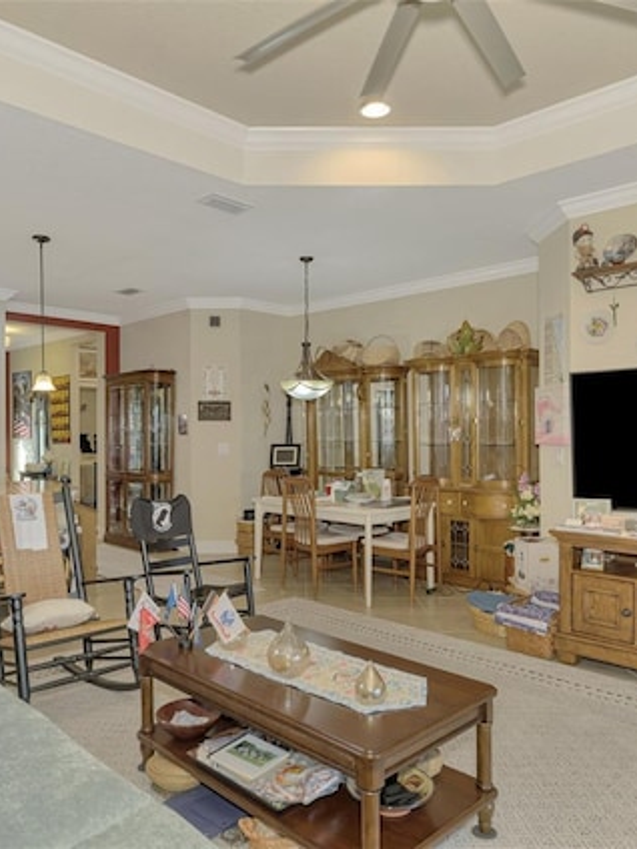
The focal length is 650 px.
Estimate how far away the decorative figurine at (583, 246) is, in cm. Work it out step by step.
Opposite edges: (581, 224), (587, 268)
Actual size ~ 26.7 cm
Apparent size = sqrt((587 - 581)**2 + (268 - 224)**2) = 44 px
Depth = focal length * actual size / apparent size = 650 * 26.7 / 44 = 394.4 cm
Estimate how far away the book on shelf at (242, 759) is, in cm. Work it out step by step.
Opposite edges: (206, 762), (288, 753)
Actual size ~ 27.0 cm
Apparent size = sqrt((288 - 206)**2 + (762 - 753)**2) = 82 px
Depth = focal length * actual size / apparent size = 650 * 27.0 / 82 = 214.0 cm
